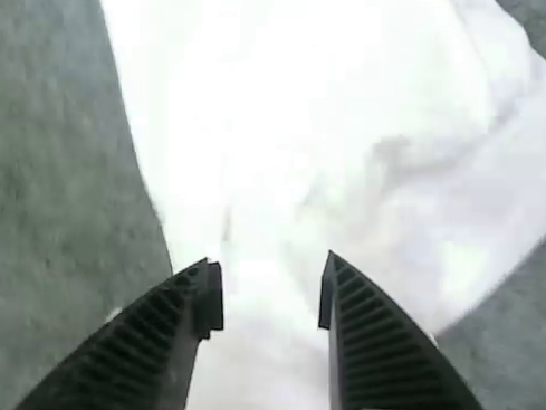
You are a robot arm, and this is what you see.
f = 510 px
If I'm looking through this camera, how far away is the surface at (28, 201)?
About 21.2 cm.
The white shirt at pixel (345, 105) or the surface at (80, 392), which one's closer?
The surface at (80, 392), it seems.
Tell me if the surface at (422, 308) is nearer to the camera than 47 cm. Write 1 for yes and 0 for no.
1
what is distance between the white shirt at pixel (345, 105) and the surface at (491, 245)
~8.5 cm
